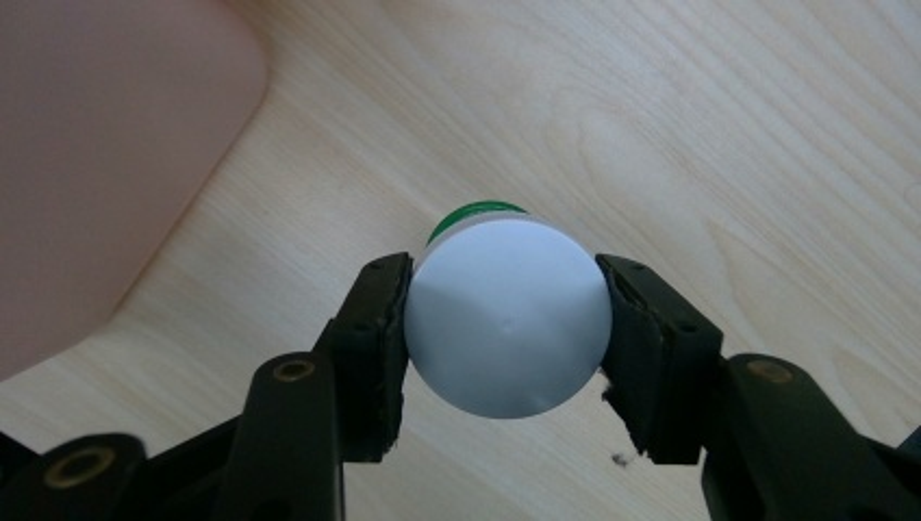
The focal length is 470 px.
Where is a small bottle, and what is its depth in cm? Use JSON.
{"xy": [507, 324], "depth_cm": 8.8}
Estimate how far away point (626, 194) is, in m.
0.192
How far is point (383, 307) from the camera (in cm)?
8.0
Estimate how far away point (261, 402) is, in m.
0.062
